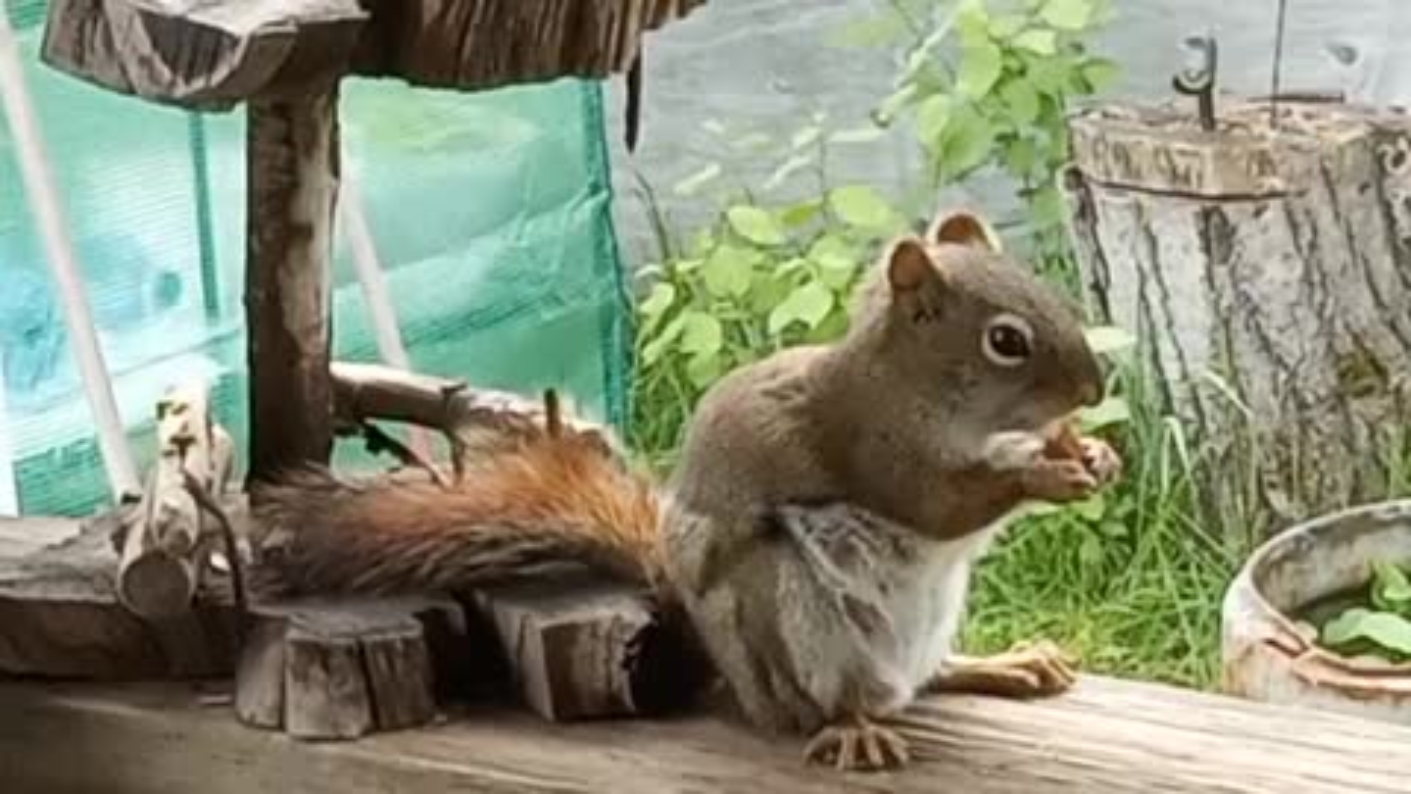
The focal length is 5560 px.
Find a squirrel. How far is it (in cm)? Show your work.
Pixel: (783, 501)
Endpoints: (266, 577), (1100, 442)
Size in the image = √((1100 - 266)² + (577 - 442)²) = 845 px
Real size ≈ 24.0 cm
Depth = focal length × real size / size in the image = 5560 × 24.0 / 845 = 157.9 cm
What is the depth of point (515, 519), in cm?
165.2
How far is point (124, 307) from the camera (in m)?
2.017
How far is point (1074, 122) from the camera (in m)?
2.101
